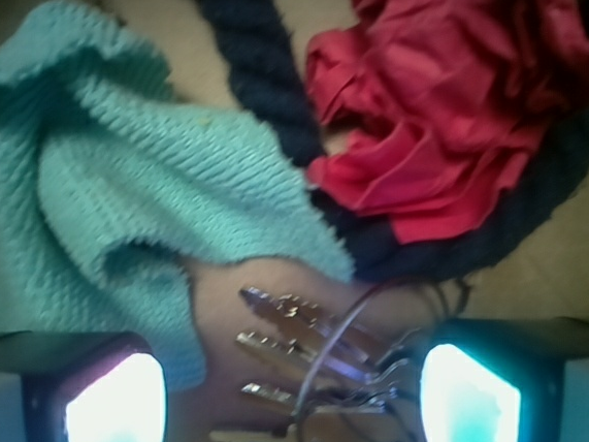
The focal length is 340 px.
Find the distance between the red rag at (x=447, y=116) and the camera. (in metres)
Its depth is about 0.054 metres.
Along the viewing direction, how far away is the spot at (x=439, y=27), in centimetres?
Maybe 4.7 centimetres.
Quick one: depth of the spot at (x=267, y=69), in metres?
It's roughly 0.074 metres from the lens.
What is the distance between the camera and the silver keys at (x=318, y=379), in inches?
Somewhere near 3.4 inches.
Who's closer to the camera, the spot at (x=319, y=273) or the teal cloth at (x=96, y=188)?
The teal cloth at (x=96, y=188), it seems.
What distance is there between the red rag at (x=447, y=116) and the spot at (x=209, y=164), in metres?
I get 0.042 metres.
